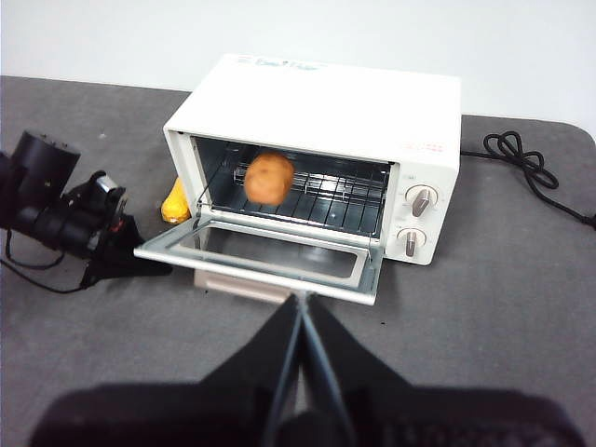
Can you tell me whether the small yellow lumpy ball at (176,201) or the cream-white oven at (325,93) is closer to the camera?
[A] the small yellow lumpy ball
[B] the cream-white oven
[B] the cream-white oven
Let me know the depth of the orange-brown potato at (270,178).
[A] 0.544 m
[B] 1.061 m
[A] 0.544 m
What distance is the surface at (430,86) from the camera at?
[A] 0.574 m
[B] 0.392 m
[A] 0.574 m
